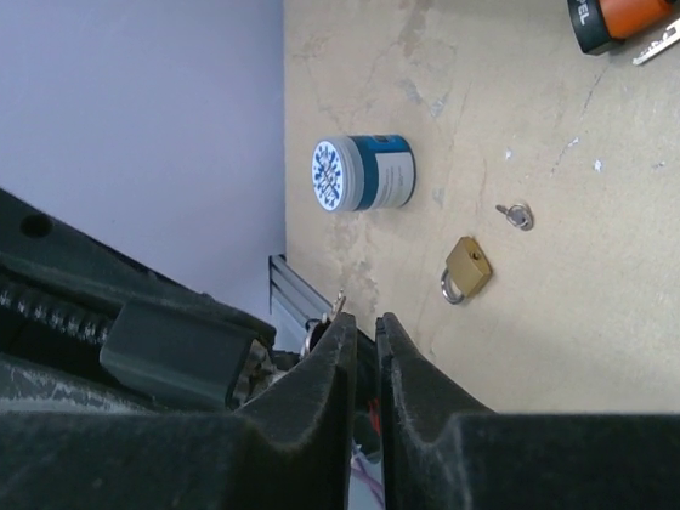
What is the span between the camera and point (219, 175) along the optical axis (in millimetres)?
723

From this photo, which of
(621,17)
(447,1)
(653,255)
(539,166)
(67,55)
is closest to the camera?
(621,17)

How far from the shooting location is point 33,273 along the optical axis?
0.514ft

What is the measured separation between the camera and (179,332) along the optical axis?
0.116 meters

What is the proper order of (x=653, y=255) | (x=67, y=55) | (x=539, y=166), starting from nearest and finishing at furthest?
(x=653, y=255)
(x=539, y=166)
(x=67, y=55)

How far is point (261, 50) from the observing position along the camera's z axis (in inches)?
27.27

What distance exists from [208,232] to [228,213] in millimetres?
39

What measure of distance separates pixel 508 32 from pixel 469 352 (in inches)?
9.40

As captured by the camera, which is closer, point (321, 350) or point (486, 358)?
point (321, 350)

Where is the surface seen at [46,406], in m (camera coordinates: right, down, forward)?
(-0.074, 0.038, 0.136)

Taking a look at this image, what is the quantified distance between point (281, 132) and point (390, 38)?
30.9 cm

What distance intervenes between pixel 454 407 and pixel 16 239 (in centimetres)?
14.1

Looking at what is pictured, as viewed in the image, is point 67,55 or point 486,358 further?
point 67,55

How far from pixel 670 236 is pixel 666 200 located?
0.018 m

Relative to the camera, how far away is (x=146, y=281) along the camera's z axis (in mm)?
150

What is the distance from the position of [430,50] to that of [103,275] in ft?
1.115

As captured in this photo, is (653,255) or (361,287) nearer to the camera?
(653,255)

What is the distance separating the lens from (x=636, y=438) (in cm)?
3.2

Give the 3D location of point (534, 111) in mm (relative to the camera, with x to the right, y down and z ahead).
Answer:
(124, -91, 329)

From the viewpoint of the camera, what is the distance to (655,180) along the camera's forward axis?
10.40 inches

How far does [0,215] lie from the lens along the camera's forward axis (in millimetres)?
162

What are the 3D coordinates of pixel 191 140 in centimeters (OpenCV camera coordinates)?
(-19.0, -14.7, 69.3)

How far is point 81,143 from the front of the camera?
0.638m
